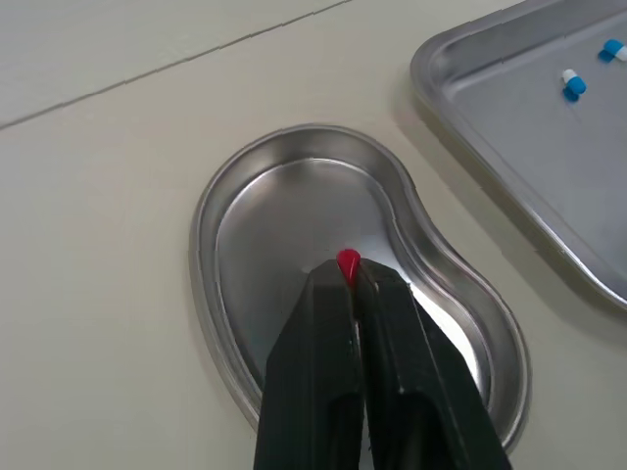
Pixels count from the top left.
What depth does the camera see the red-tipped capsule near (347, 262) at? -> The distance between the lens and the red-tipped capsule near (347, 262) is 9.6cm.
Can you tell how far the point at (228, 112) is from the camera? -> From the lens, the point at (228, 112) is about 24.4cm away.
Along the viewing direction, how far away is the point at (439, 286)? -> The depth of the point at (439, 286) is 17.8cm.
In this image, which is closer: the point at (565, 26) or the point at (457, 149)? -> Between the point at (565, 26) and the point at (457, 149), the lens is nearest to the point at (457, 149).
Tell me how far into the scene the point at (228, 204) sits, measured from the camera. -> Along the camera's viewing axis, the point at (228, 204) is 20.0cm out.
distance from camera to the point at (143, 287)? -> Looking through the camera, the point at (143, 287) is about 18.2cm away.
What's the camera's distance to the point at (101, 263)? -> The z-distance from the camera to the point at (101, 263) is 18.8cm.
